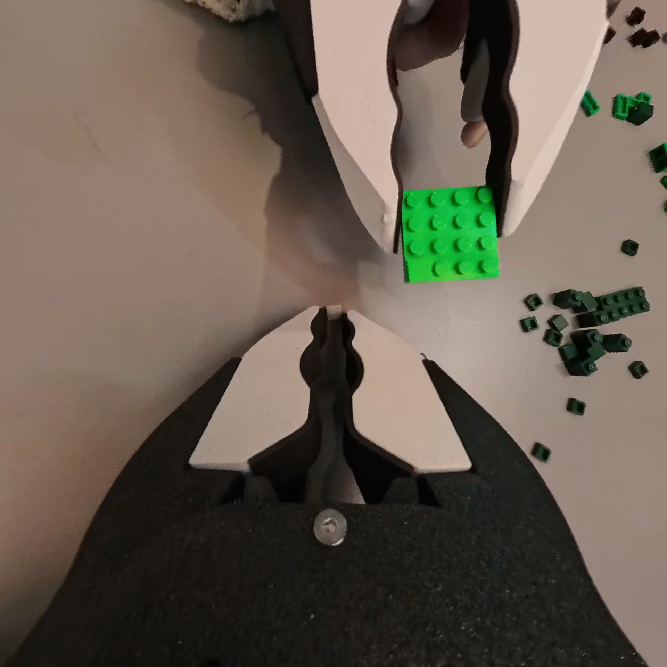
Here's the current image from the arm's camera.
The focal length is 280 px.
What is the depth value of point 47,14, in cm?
I'd say 14.5 cm.
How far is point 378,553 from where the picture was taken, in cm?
Maybe 4.6 cm.
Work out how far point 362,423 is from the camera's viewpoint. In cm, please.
Around 7.3 cm.
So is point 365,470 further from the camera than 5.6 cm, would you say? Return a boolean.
true
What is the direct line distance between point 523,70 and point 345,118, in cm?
Around 5.1 cm, point to point.
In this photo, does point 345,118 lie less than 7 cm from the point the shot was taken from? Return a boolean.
false
